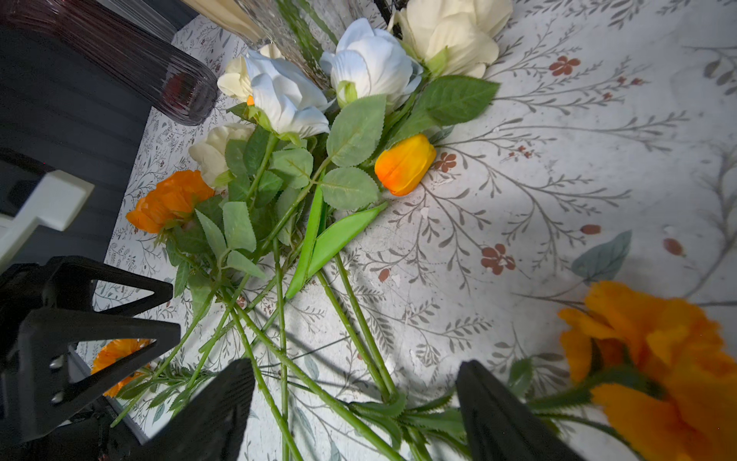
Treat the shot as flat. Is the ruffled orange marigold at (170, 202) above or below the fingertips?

above

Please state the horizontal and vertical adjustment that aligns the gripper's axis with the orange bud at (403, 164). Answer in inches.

1.2 right, 1.7 up

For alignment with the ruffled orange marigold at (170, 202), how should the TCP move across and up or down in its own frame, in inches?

9.6 left, 1.4 down

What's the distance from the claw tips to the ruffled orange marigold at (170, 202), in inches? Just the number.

13.7

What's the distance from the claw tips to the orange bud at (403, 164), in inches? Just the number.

5.2

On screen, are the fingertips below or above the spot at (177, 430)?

above

